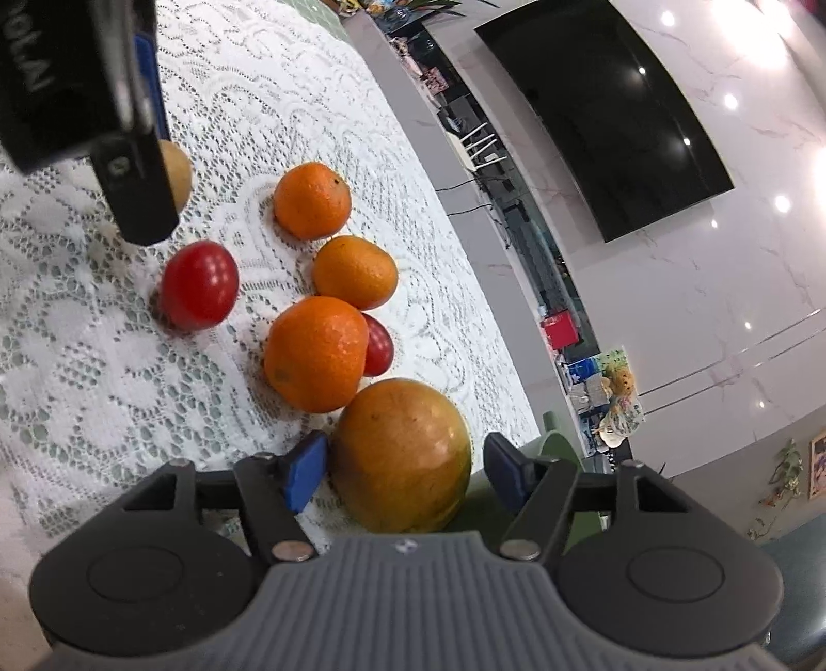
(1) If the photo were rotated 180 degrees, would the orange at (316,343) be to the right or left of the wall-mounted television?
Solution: Right
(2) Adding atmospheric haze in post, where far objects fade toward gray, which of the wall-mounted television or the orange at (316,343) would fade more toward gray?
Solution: The wall-mounted television
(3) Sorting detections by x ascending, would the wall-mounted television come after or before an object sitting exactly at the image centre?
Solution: After
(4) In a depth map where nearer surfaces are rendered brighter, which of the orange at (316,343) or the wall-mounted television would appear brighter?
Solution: The orange
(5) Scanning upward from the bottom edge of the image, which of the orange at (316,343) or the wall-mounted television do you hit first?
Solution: The orange
